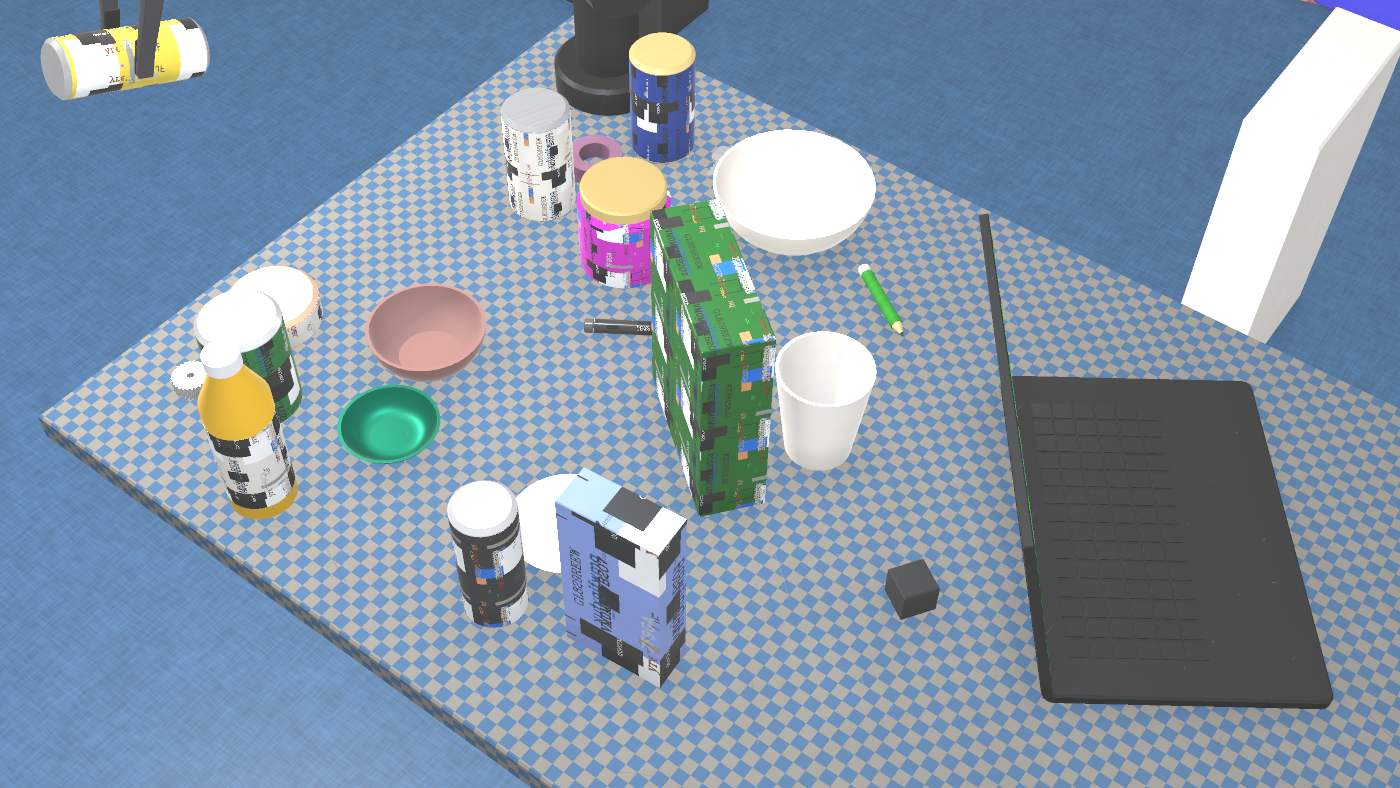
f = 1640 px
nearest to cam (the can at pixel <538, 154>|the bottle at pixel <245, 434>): The bottle.
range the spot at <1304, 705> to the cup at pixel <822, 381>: 0.5 metres.
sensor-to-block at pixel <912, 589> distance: 1.3 metres.
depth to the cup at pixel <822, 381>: 1.4 metres.
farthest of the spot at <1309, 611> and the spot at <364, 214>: The spot at <364, 214>.
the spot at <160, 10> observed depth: 1.4 metres.
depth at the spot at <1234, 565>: 1.4 metres.
